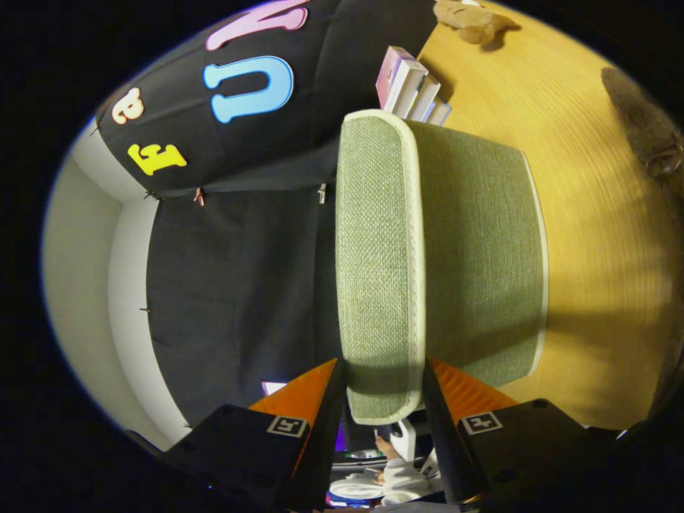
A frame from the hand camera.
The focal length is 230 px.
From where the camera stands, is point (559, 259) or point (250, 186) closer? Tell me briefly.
Point (559, 259) is in front.

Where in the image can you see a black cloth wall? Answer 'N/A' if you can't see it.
(236, 285)

